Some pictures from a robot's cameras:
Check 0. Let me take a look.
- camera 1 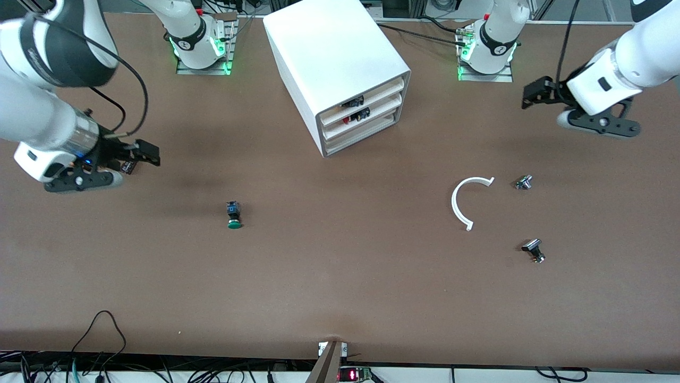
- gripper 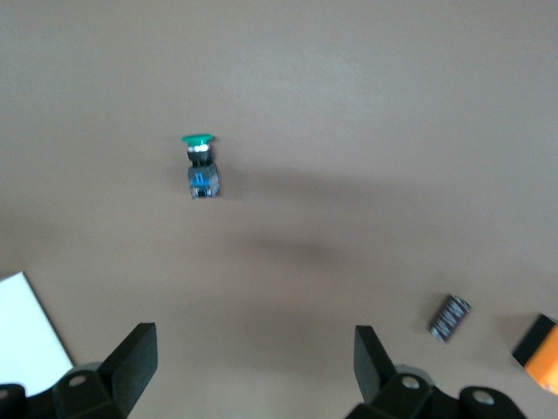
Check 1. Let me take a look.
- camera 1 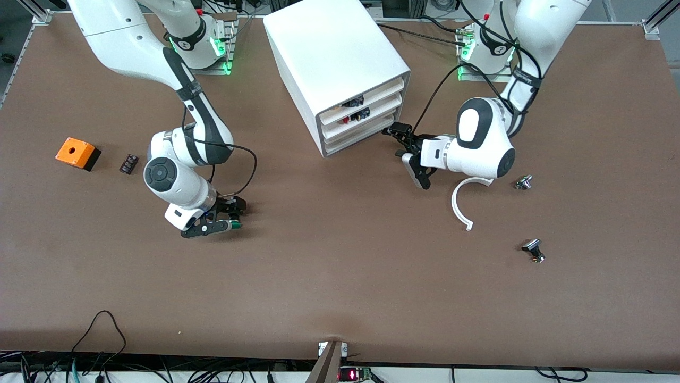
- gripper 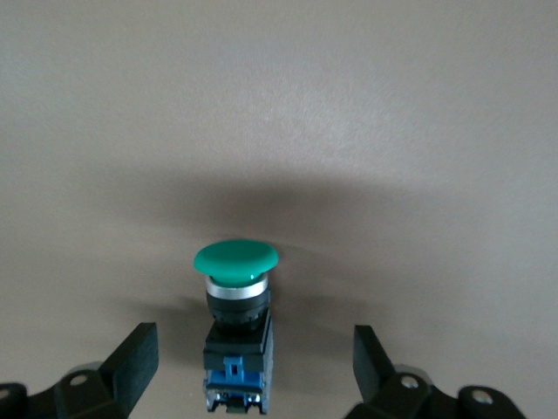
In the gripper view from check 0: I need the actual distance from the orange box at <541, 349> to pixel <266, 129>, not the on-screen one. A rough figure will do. The distance of the orange box at <541, 349> from pixel <266, 129> is about 470 mm.
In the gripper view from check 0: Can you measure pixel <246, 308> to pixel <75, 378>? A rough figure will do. The segment joining pixel <246, 308> and pixel <75, 378> has a length of 403 mm.
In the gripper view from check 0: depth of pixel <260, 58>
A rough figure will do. The image puts pixel <260, 58> at a depth of 418 mm.
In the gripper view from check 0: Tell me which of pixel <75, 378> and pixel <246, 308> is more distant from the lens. For pixel <75, 378> versus pixel <246, 308>, the deeper object is pixel <246, 308>.
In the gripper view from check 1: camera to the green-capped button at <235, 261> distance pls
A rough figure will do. The estimated depth of the green-capped button at <235, 261> from the camera is 148 mm.
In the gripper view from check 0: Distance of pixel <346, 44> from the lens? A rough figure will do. Relative to the camera, pixel <346, 44> sits at a depth of 407 mm.
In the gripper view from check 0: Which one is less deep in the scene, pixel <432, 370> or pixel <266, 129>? Between pixel <432, 370> and pixel <266, 129>, the one that comes first in depth is pixel <266, 129>.
